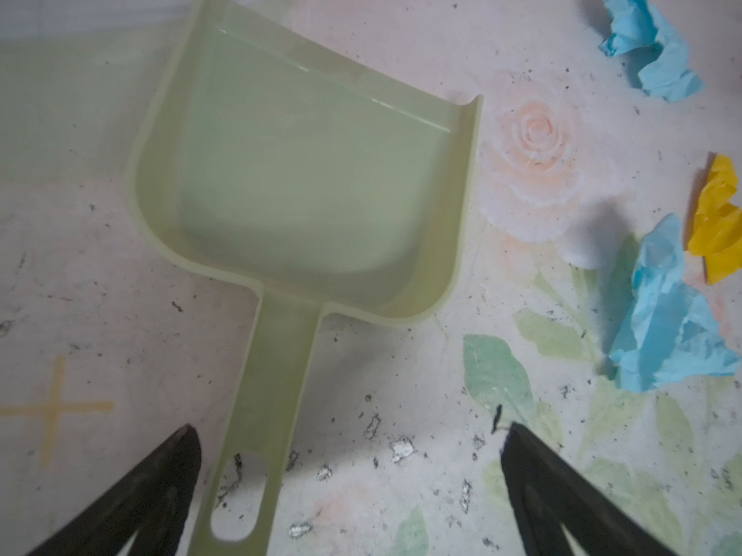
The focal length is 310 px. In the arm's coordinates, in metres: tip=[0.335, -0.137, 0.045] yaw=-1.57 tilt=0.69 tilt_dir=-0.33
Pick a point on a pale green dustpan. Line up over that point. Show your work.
Pale green dustpan: pixel (304, 183)
Where the gripper would land: (329, 419)
Offset right in the picture ≈ -0.012 m
Offset up in the picture ≈ 0.091 m
Picture right, in the arm's axes = (cos(yaw), sin(yaw)) = (cos(-1.57), sin(-1.57)) = (0.001, -1.000)
Picture up, in the arm's axes = (-sin(yaw), cos(yaw)) = (1.000, 0.001)
Move = offset right × picture right + offset up × picture up = -0.012 × (0.001, -1.000) + 0.091 × (1.000, 0.001) = (0.091, 0.012) m
Goal = tip + move = (0.335, -0.137) + (0.091, 0.012) = (0.426, -0.125) m
Distance to move = √(0.091² + 0.012²) = 0.092 m
Lined up to begin with (within 0.02 m)? 0.092 ≥ 0.02, so no
